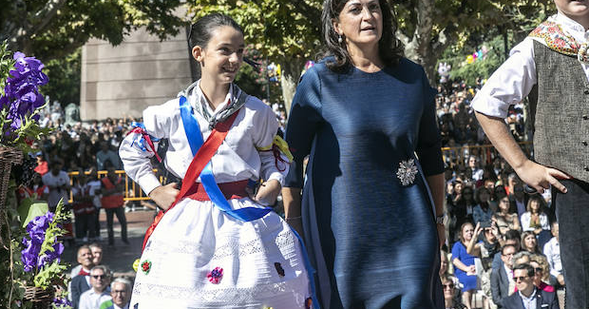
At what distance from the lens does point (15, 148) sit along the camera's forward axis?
4.62 m

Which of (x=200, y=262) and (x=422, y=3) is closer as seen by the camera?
(x=200, y=262)

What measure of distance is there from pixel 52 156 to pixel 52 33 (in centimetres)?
522

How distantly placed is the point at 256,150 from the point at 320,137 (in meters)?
0.26

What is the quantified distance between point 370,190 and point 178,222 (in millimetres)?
747

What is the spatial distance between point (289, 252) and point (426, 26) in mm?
13416

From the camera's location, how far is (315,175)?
4906mm

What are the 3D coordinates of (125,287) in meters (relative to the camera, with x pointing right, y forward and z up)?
(-1.62, 12.00, -1.28)

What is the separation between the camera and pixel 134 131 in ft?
16.4

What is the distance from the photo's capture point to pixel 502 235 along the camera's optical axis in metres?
15.0

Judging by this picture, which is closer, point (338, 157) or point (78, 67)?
point (338, 157)

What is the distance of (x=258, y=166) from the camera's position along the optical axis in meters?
4.92

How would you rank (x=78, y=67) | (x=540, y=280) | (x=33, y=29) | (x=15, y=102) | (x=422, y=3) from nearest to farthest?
(x=15, y=102) < (x=540, y=280) < (x=422, y=3) < (x=33, y=29) < (x=78, y=67)

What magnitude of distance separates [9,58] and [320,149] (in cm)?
125

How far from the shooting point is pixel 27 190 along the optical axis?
4.95 m

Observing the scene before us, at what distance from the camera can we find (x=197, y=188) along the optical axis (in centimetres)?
482

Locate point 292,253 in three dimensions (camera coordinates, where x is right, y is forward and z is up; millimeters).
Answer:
(-8, 4827, -385)

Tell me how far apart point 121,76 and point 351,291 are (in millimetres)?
36311

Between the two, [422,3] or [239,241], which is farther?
[422,3]

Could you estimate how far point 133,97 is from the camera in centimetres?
4050

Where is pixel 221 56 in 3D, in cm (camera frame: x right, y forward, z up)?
(-29, 489, 39)

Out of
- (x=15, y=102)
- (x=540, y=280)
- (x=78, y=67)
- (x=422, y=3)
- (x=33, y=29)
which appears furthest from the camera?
(x=78, y=67)

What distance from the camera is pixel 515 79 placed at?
4.67m
